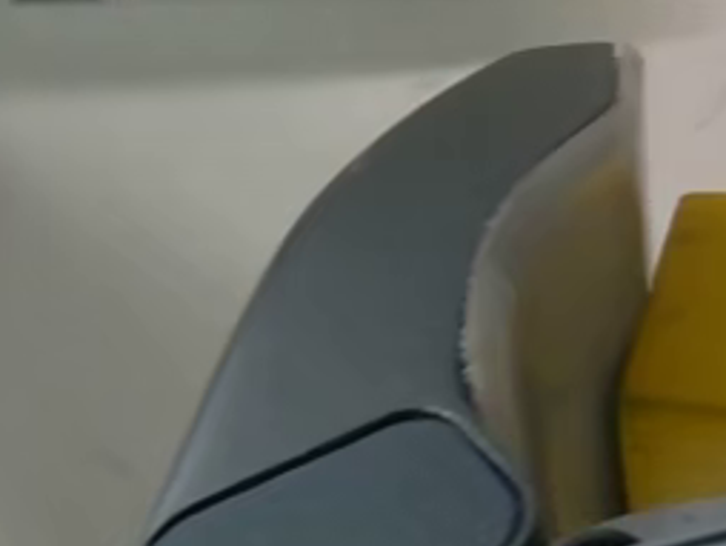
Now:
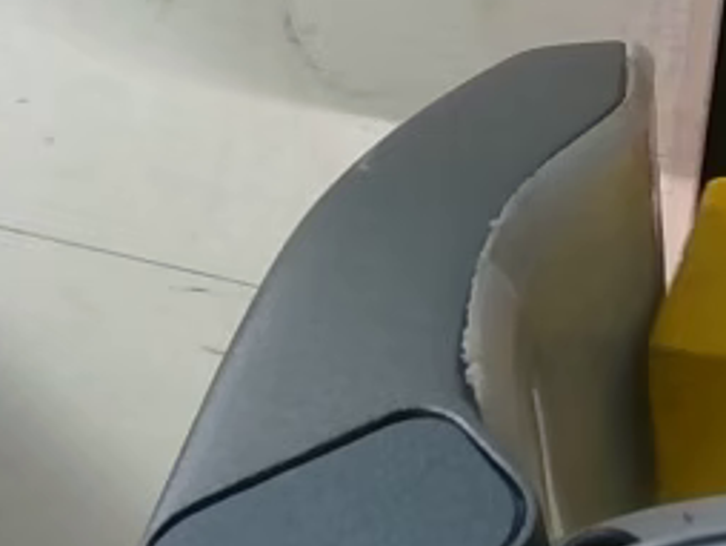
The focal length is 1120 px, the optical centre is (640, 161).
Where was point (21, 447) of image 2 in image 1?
[218, 262]
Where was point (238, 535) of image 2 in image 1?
on the gripper
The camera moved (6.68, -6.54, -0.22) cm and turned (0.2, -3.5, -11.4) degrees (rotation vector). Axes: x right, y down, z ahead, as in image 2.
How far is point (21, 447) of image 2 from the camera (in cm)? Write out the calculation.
In image 1: (218, 262)
Lens distortion: too large to triangulate
Depth by eye ≈ 27.8 cm
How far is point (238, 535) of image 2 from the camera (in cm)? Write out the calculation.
In image 1: it moves with the camera, so can't triangulate
Depth by eye ≈ 6.8 cm
